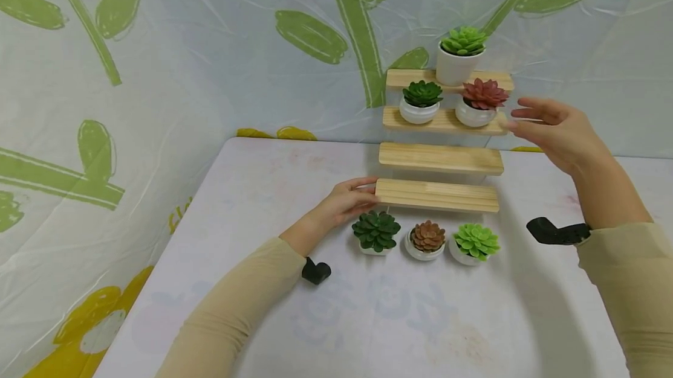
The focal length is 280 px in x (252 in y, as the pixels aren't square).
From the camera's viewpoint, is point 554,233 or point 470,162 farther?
point 470,162

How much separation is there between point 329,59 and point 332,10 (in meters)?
0.08

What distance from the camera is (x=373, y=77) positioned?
0.50 m

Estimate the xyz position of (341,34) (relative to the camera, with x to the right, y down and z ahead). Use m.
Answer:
(0.009, -0.266, 0.436)

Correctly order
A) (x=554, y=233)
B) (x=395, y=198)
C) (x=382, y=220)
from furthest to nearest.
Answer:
(x=395, y=198)
(x=382, y=220)
(x=554, y=233)

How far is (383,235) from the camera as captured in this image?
1.394 ft

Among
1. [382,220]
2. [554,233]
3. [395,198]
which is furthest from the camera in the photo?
[395,198]

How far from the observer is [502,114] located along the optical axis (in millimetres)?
450

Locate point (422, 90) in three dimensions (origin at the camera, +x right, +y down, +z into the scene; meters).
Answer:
(0.130, -0.162, 0.417)

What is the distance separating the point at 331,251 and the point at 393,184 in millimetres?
166

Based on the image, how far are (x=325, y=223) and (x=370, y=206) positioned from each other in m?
0.11

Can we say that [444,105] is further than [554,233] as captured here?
Yes

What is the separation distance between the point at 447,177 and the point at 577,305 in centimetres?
26.8

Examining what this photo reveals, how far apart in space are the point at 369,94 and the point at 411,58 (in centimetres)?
10.4

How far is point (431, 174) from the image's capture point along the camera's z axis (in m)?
0.48

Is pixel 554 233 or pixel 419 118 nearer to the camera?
pixel 554 233

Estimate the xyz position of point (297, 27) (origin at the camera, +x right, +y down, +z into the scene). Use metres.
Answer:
(-0.060, -0.272, 0.426)

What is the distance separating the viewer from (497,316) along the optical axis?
401 mm

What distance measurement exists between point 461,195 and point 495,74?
226 mm

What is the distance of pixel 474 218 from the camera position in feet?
1.66

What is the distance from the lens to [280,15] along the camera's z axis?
41.0cm

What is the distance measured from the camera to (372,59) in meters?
0.47

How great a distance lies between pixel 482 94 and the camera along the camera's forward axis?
1.315 feet
